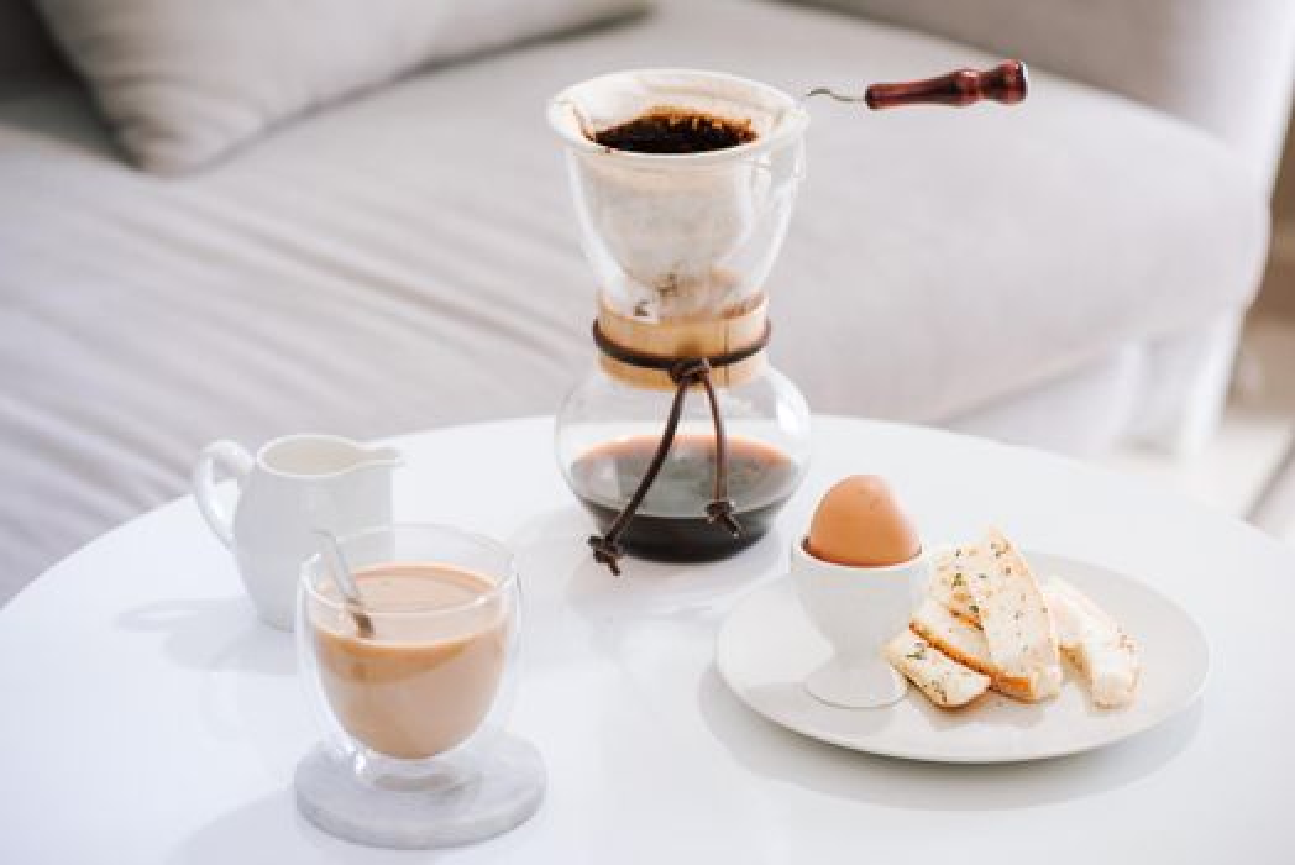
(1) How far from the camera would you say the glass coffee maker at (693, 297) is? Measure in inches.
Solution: The distance from the camera to the glass coffee maker at (693, 297) is 50.6 inches.
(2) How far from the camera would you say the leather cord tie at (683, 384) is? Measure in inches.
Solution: The distance from the camera to the leather cord tie at (683, 384) is 50.2 inches.
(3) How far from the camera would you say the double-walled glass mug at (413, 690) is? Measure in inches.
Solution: The distance from the camera to the double-walled glass mug at (413, 690) is 43.9 inches.
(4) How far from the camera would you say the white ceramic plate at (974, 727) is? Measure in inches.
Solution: The distance from the camera to the white ceramic plate at (974, 727) is 46.1 inches.
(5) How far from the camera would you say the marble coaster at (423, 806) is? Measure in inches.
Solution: The distance from the camera to the marble coaster at (423, 806) is 44.5 inches.
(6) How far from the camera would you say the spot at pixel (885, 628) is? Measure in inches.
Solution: The distance from the camera to the spot at pixel (885, 628) is 46.4 inches.
